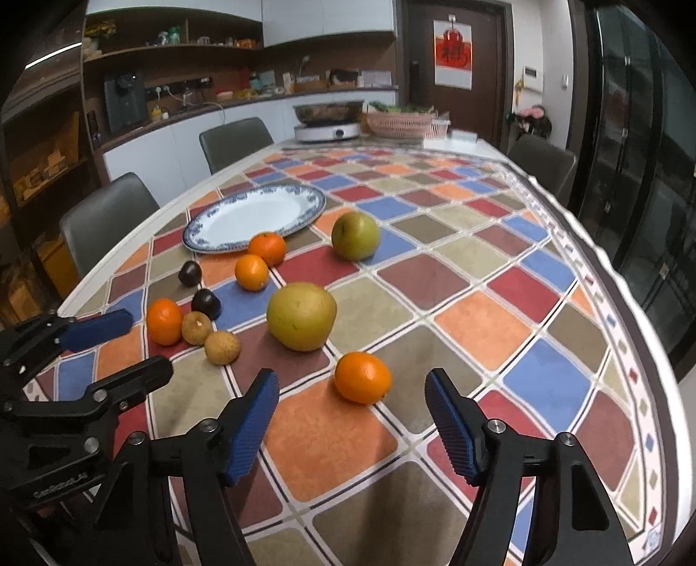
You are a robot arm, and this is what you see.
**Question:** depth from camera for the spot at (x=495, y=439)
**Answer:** Around 6.5 centimetres

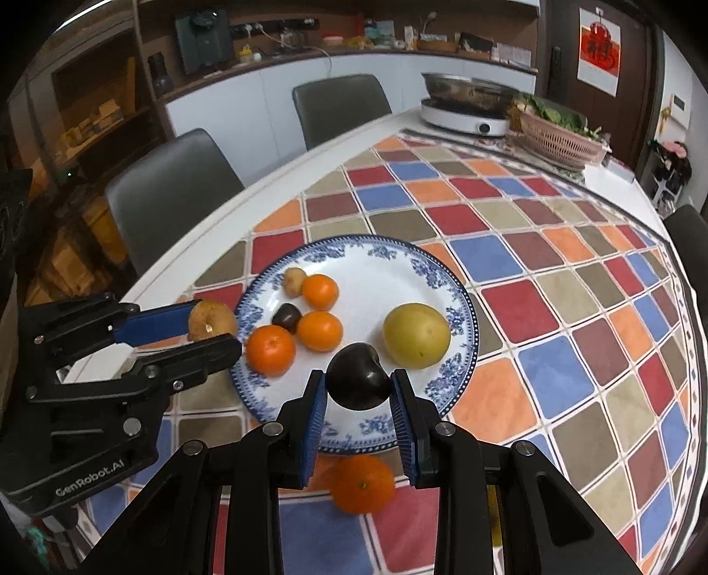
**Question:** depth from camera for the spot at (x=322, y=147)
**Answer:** Around 52.4 centimetres

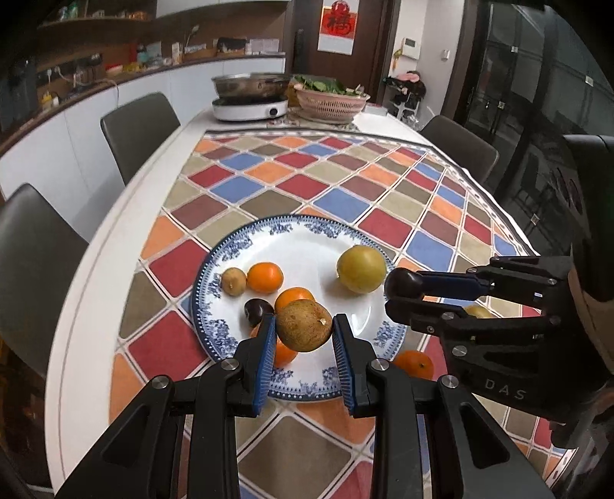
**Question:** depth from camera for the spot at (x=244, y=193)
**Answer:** Around 35.0 centimetres

